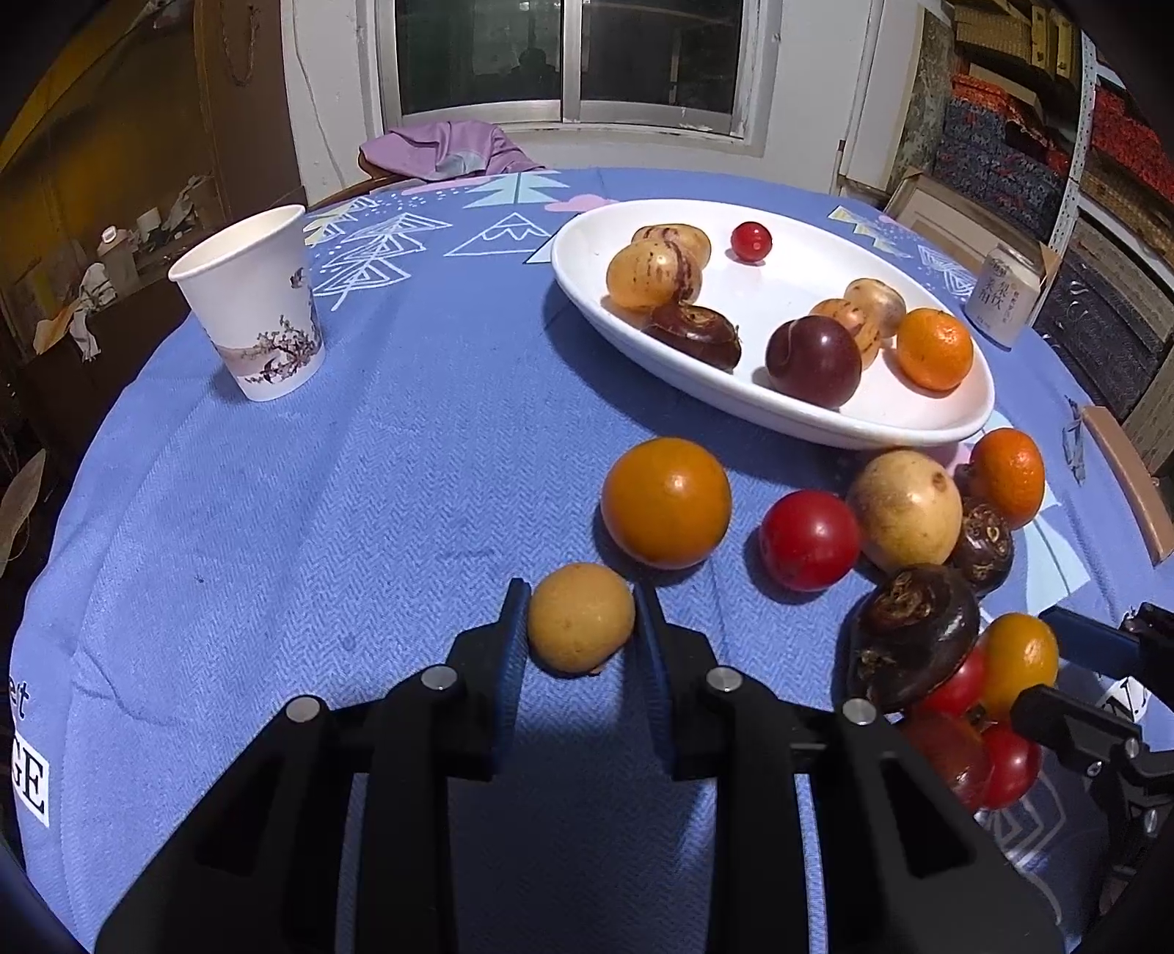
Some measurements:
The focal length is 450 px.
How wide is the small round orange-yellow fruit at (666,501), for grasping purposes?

0.036 m or so.

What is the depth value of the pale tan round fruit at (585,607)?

0.106 m.

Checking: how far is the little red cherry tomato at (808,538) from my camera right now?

0.116 m or so.

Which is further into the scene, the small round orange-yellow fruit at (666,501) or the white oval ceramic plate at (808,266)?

The white oval ceramic plate, I'd say.

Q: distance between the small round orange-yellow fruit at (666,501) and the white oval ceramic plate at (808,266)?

I'd say 0.268 m.

